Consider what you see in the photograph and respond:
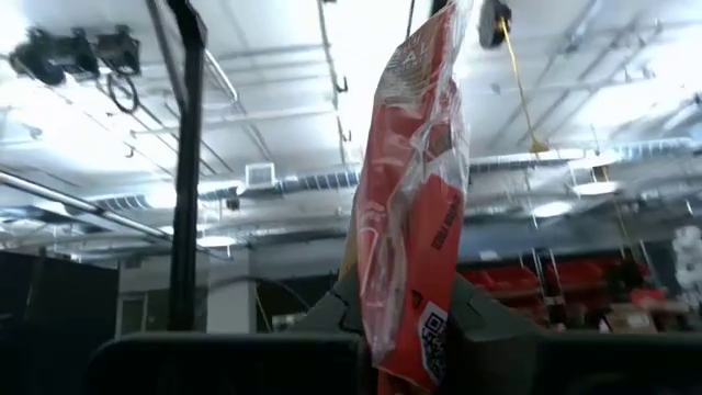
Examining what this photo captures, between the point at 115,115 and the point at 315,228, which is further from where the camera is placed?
the point at 315,228

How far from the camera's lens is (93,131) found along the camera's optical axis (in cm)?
293.3

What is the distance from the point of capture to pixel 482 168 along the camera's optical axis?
3798 mm

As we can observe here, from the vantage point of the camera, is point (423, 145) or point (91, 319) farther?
point (91, 319)

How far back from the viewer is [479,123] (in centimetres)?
338.8

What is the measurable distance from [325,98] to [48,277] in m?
2.38

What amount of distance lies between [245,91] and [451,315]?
3.10 meters

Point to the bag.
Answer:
[411, 165]

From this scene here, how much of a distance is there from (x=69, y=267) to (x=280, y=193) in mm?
2023

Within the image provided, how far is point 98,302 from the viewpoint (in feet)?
8.97

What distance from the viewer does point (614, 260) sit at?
156.82 inches

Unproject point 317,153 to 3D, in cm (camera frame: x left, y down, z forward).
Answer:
(36.1, -47.7, 366.8)

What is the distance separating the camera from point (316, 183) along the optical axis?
3937 mm

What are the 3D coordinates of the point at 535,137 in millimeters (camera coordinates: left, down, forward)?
(-1893, -636, 3649)

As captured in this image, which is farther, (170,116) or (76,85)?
(170,116)

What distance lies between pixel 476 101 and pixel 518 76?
38.0 centimetres

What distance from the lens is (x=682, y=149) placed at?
3.82m

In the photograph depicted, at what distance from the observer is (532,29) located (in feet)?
8.43
